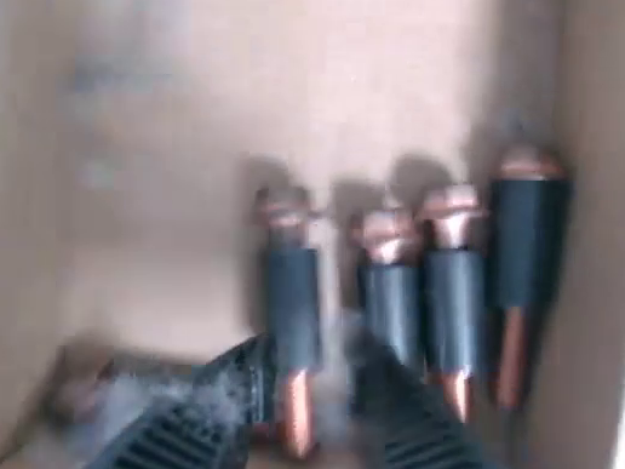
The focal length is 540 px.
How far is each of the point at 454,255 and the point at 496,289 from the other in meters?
0.016

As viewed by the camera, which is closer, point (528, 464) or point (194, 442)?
point (194, 442)

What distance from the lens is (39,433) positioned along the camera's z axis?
15.2cm

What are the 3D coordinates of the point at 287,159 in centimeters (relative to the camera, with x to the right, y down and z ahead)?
(-0.7, -2.2, 16.3)

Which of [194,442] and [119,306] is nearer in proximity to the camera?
[194,442]

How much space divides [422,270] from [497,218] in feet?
0.082

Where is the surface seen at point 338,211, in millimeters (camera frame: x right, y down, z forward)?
(8, -7, 163)

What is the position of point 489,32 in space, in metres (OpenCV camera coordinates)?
(0.052, -0.059, 0.160)

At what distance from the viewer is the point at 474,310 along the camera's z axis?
0.484 feet

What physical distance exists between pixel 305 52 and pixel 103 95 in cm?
6.0

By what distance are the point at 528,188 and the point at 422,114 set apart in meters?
0.038

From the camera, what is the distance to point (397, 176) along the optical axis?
162mm

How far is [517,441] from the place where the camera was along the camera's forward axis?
161 mm

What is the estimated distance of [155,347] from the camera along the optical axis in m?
0.166

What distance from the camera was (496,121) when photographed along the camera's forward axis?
6.34 inches

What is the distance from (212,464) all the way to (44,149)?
0.329 ft

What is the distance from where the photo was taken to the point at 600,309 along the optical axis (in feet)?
0.423

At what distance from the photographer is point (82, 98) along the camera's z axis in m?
0.161

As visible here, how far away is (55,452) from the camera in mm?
145

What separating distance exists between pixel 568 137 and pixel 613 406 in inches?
2.89
